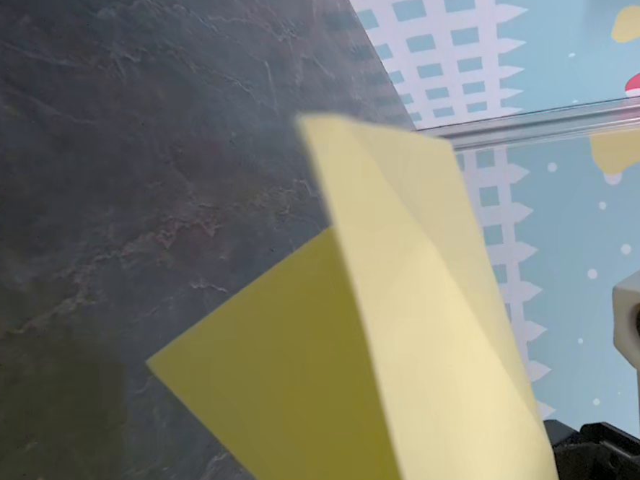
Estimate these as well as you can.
- Which is the more distant of the spot at column 120, row 276 and the spot at column 459, row 144? Answer in a sentence.
- Comparing the spot at column 120, row 276 with the spot at column 459, row 144, the object at greater depth is the spot at column 459, row 144.
- What is the distance between the camera and the spot at column 92, row 97? Roughly is fine. Answer in a sentence.
- The distance between the lens and the spot at column 92, row 97 is 0.16m.
- Next, the distance between the spot at column 119, row 304 and the spot at column 92, row 97. Roughly is fine. Answer in a sentence.
- Measured point to point, the spot at column 119, row 304 and the spot at column 92, row 97 are 0.05m apart.
- How far is the spot at column 119, row 304 from where the picture was taken? Roughly is fine. Answer in a sentence.
- In this image, the depth of the spot at column 119, row 304 is roughly 0.15m.
- Can you tell how far the spot at column 81, row 311 is from the camera? Roughly is fine. Answer in a sentence.
- Along the camera's viewing axis, the spot at column 81, row 311 is 0.14m out.
